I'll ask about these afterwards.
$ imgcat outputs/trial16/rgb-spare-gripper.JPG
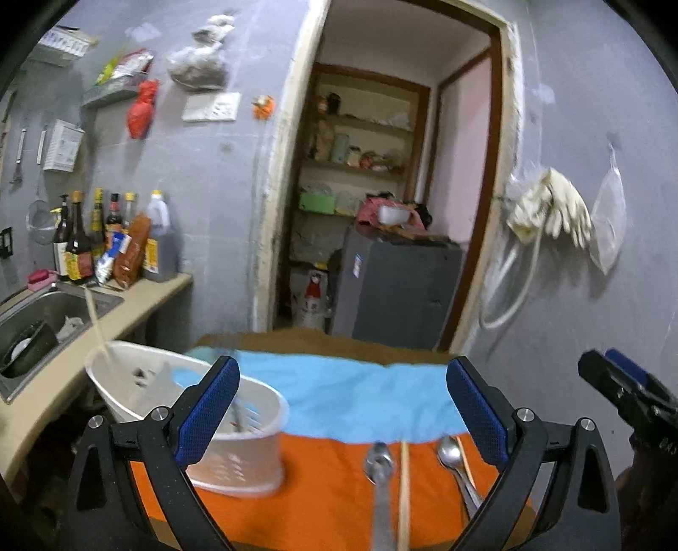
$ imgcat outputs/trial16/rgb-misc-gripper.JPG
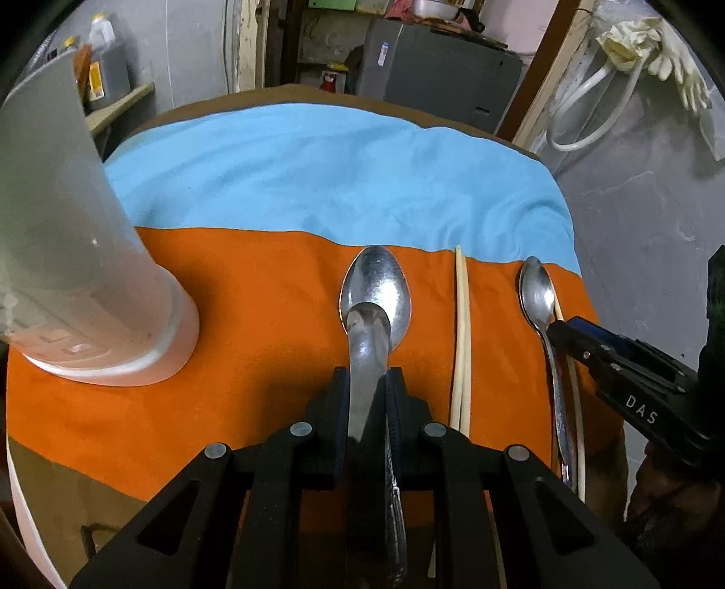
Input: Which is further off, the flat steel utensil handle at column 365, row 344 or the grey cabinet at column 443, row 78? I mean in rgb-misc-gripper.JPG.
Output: grey cabinet
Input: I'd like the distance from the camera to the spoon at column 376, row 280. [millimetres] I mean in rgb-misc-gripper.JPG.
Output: 143
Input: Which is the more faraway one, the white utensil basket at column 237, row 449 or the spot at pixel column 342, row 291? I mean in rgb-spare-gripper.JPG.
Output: spot at pixel column 342, row 291
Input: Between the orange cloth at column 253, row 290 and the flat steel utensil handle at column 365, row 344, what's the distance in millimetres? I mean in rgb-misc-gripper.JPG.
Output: 63
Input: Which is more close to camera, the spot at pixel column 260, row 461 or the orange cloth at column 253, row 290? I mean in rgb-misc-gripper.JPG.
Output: spot at pixel column 260, row 461
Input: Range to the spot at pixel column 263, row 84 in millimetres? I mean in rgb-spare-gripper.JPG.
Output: 532
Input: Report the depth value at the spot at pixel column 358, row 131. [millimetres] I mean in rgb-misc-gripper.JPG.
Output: 197
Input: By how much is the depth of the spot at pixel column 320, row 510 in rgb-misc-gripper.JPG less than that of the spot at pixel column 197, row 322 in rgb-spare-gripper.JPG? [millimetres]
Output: 657
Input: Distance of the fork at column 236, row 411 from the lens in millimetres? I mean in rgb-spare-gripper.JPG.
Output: 201
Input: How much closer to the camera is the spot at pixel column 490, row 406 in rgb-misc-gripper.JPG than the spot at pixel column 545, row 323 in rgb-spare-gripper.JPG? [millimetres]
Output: 471
